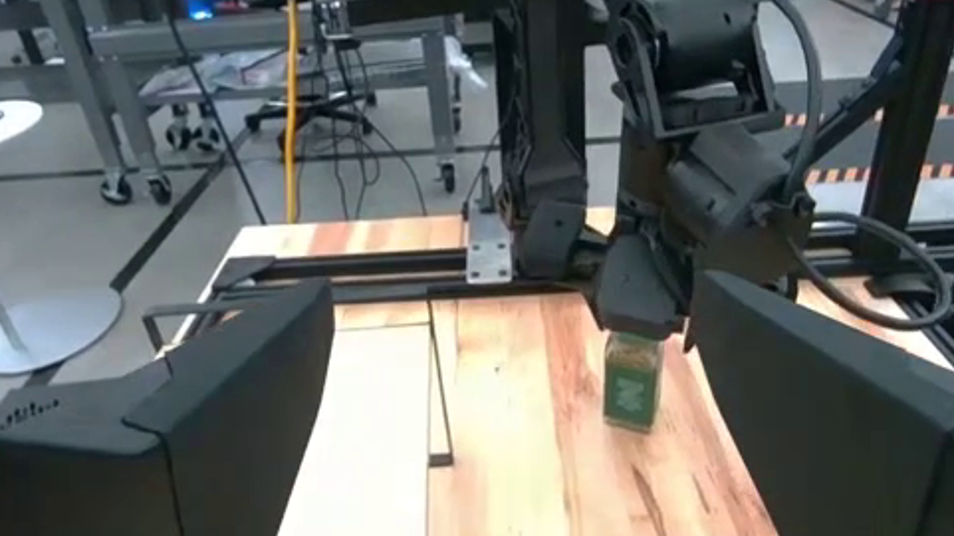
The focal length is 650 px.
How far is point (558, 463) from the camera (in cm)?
52.5
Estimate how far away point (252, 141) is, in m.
3.094
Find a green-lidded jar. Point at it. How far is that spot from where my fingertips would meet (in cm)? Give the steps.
Where the fingertips would meet: pixel (523, 304), depth ≈ 11.0 cm
Green-lidded jar: pixel (631, 400), depth ≈ 53.1 cm
Forward = object depth − fingertip depth = 53.1 − 11.0 = 42.1 cm
Right of the fingertips ≈ 12.9 cm
Down from the fingertips ≈ 15.3 cm
Straight-line distance = √(forward² + right² + down²) = √(42.1² + 12.9² + 15.3²) = 46.6 cm
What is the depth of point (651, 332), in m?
0.405
